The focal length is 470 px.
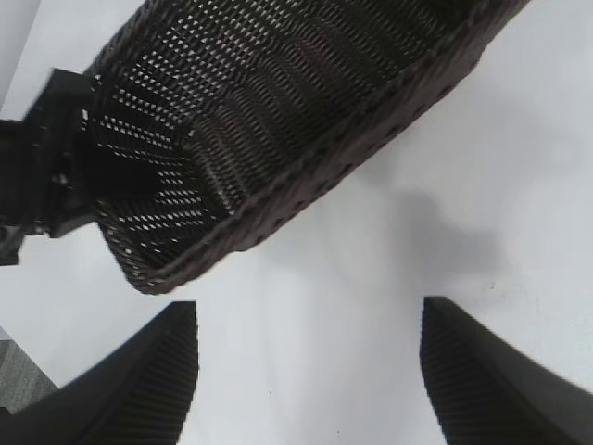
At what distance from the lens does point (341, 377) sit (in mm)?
326

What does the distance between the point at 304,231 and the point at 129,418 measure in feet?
0.944

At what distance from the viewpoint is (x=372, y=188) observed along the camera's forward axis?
347mm

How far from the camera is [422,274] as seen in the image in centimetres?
31.5

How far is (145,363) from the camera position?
0.087 metres

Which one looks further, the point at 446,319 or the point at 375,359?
the point at 375,359

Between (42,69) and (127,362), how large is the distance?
0.616m

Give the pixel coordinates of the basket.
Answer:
(306,166)

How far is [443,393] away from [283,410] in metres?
0.258

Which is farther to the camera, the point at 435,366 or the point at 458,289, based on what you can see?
the point at 458,289

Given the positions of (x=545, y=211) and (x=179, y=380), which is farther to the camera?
(x=545, y=211)

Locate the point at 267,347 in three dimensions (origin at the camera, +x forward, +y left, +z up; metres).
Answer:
(0.358, 0.024, -0.101)

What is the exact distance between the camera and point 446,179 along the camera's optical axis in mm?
324

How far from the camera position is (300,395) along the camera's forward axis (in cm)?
33.7

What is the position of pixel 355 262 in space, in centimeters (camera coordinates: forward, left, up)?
(34.0, -4.0, -3.6)

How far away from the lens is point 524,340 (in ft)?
0.920

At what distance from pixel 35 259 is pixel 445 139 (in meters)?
0.433

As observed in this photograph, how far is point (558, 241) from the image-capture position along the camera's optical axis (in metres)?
0.285
